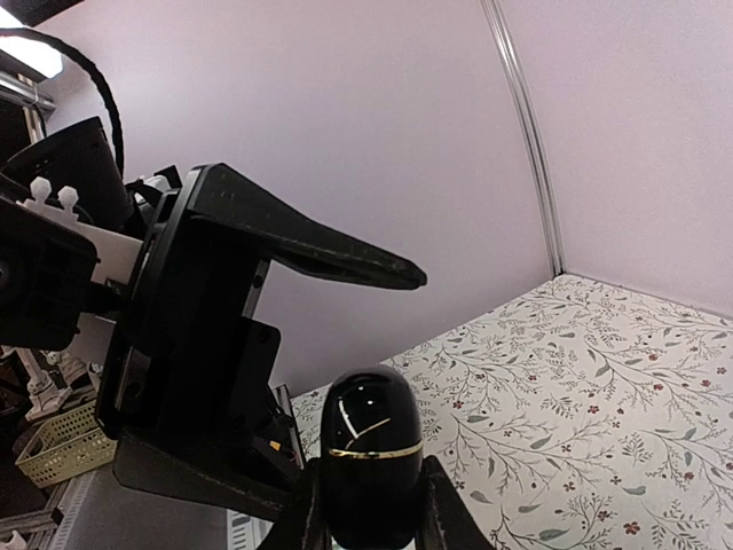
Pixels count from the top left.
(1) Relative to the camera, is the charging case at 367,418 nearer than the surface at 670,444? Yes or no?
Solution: Yes
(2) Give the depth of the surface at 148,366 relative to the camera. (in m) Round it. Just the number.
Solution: 0.13
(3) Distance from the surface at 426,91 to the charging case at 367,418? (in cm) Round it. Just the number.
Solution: 82
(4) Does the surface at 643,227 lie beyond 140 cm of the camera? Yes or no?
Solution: No
